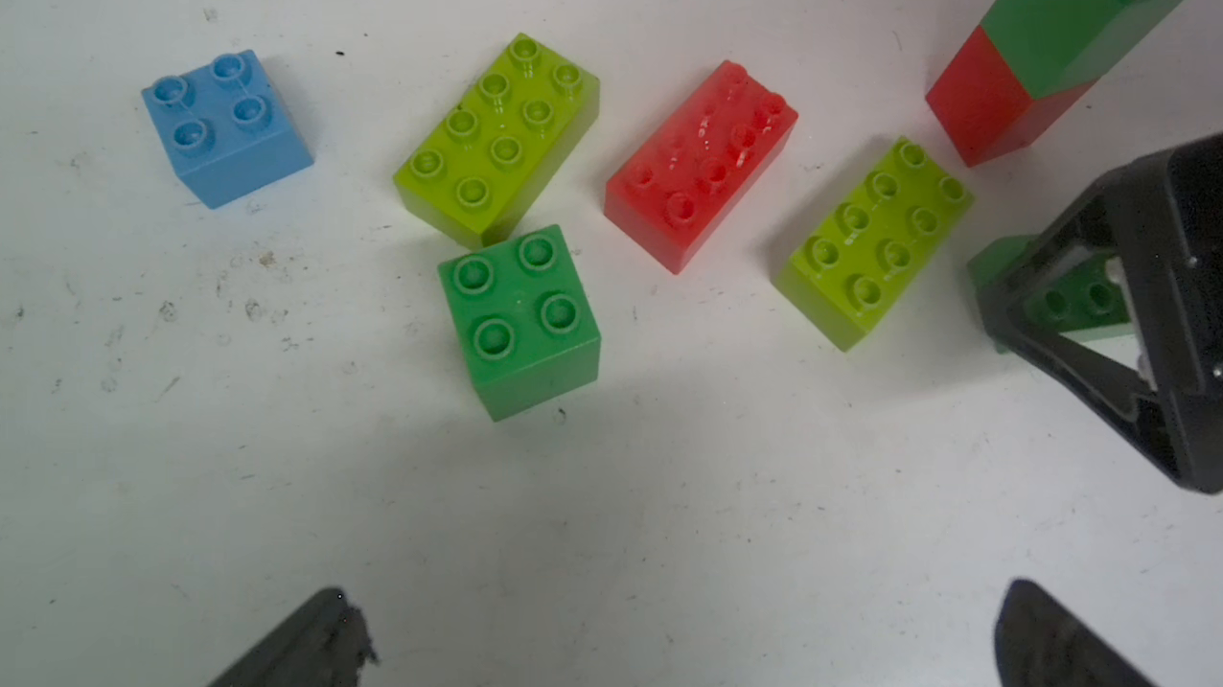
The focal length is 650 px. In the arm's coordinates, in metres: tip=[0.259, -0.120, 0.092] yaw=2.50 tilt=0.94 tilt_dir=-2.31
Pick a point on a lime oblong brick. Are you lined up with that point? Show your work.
Lime oblong brick: at (482, 168)
Spot straight below the gripper: (641, 609)
Error right in the picture ≈ -0.051 m
Error up in the picture ≈ 0.109 m
Picture right, in the arm's axes = (cos(yaw), sin(yaw)) = (cos(2.50), sin(2.50)) = (-0.801, 0.598)
Picture up, in the arm's axes = (-sin(yaw), cos(yaw)) = (-0.598, -0.801)
Move = error right × picture right + error up × picture up = -0.051 × (-0.801, 0.598) + 0.109 × (-0.598, -0.801) = (-0.024, -0.118) m
Target = tip + move = (0.259, -0.120) + (-0.024, -0.118) = (0.235, -0.238) m
Length of the move = √((-0.024)² + (-0.118)²) = 0.120 m
Lined up (within 0.02 m)? 0.120 ≥ 0.02, so no
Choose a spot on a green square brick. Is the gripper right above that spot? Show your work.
Green square brick: at (520, 311)
Spot straight below the gripper: (641, 609)
Error right in the picture ≈ -0.033 m
Error up in the picture ≈ 0.060 m
Picture right, in the arm's axes = (cos(yaw), sin(yaw)) = (cos(2.50), sin(2.50)) = (-0.801, 0.598)
Picture up, in the arm's axes = (-sin(yaw), cos(yaw)) = (-0.598, -0.801)
Move = error right × picture right + error up × picture up = -0.033 × (-0.801, 0.598) + 0.060 × (-0.598, -0.801) = (-0.009, -0.068) m
Target = tip + move = (0.259, -0.120) + (-0.009, -0.068) = (0.250, -0.188) m
Length of the move = √((-0.009)² + (-0.068)²) = 0.069 m
Lined up (within 0.02 m)? 0.069 ≥ 0.02, so no
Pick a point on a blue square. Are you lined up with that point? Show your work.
Blue square: at (233, 144)
Spot straight below the gripper: (641, 609)
Error right in the picture ≈ -0.121 m
Error up in the picture ≈ 0.110 m
Picture right, in the arm's axes = (cos(yaw), sin(yaw)) = (cos(2.50), sin(2.50)) = (-0.801, 0.598)
Picture up, in the arm's axes = (-sin(yaw), cos(yaw)) = (-0.598, -0.801)
Move = error right × picture right + error up × picture up = -0.121 × (-0.801, 0.598) + 0.110 × (-0.598, -0.801) = (0.031, -0.160) m
Target = tip + move = (0.259, -0.120) + (0.031, -0.160) = (0.290, -0.280) m
Length of the move = √(0.031² + (-0.160)²) = 0.163 m
Lined up (within 0.02 m)? 0.163 ≥ 0.02, so no
